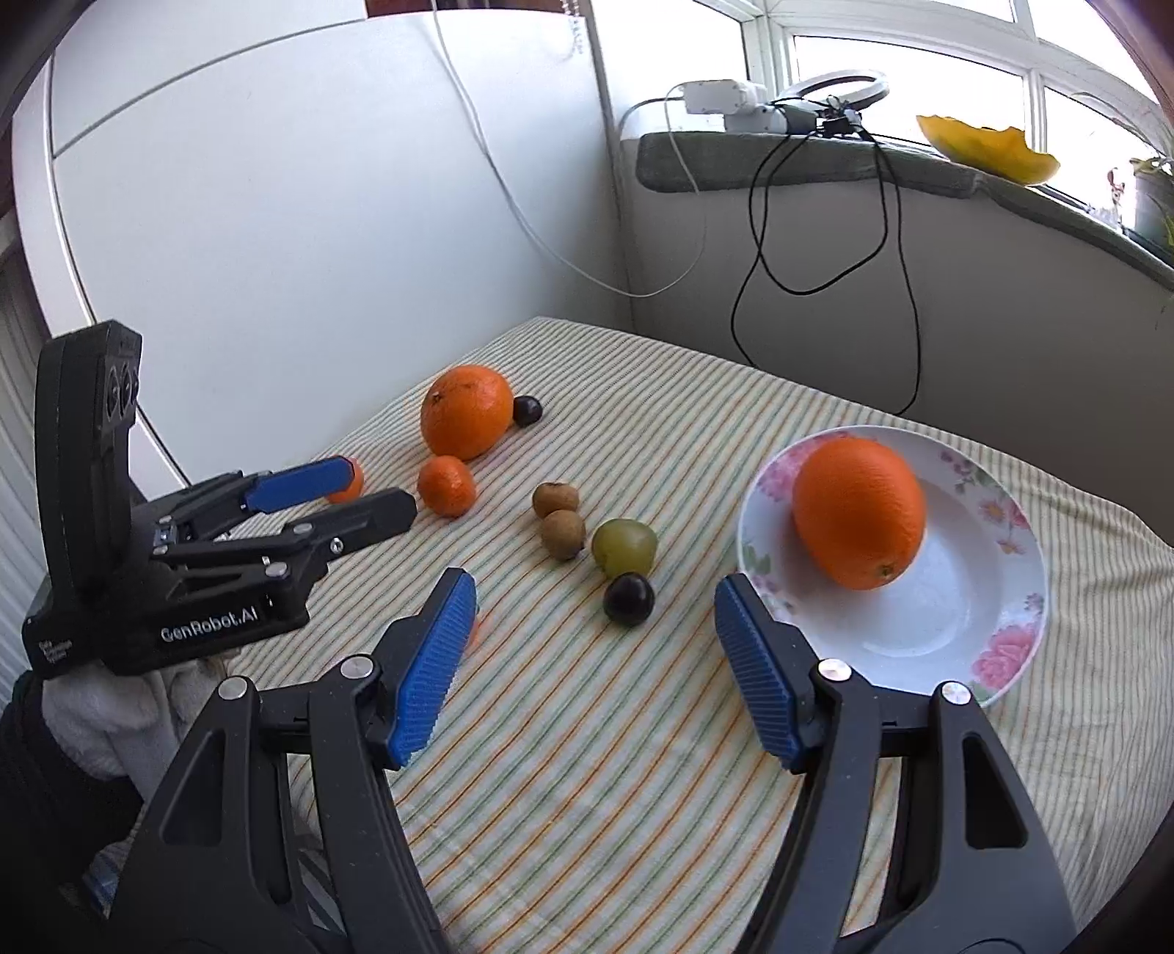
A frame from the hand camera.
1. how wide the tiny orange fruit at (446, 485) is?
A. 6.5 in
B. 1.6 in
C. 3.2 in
B. 1.6 in
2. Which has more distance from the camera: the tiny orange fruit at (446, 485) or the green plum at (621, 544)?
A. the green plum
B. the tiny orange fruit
B. the tiny orange fruit
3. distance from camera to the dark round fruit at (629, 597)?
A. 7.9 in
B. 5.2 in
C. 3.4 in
A. 7.9 in
